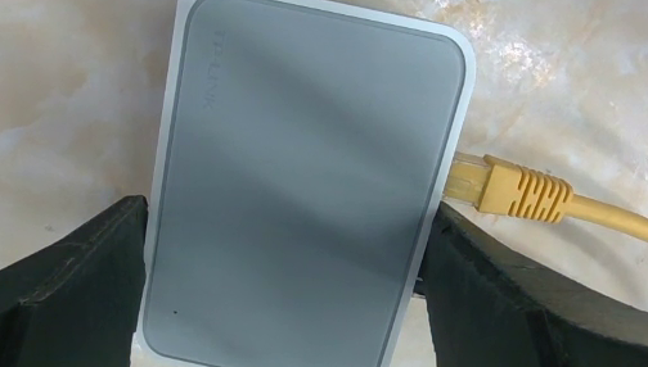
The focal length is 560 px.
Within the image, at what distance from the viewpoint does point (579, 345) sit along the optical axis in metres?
0.073

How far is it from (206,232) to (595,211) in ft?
0.329

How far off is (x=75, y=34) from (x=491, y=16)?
12.3cm

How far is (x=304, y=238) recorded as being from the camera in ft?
0.455

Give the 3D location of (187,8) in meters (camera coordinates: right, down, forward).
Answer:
(-0.032, -0.041, 0.124)

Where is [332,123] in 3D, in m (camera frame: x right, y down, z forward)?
(0.002, -0.014, 0.130)

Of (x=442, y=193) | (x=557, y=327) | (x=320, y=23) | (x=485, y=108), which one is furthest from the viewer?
(x=485, y=108)

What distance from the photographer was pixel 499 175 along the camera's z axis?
142 millimetres

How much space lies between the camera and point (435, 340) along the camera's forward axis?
0.136 m

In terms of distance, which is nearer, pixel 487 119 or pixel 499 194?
pixel 499 194

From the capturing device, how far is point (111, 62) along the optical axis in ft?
0.498

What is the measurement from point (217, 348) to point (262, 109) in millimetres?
65

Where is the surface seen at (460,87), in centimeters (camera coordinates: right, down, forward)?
(3.1, -2.2, 12.8)

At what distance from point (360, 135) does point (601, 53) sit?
0.097 meters

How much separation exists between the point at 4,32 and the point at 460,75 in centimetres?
12.2

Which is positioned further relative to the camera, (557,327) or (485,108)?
(485,108)

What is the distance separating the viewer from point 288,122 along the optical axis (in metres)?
0.130

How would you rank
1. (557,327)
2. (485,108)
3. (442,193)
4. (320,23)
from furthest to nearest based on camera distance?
1. (485,108)
2. (442,193)
3. (320,23)
4. (557,327)

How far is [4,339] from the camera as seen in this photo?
69mm

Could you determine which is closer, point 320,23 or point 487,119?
point 320,23

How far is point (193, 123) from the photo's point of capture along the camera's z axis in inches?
5.14

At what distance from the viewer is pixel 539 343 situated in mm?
84

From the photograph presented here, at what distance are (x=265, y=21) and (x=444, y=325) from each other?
8.0 centimetres
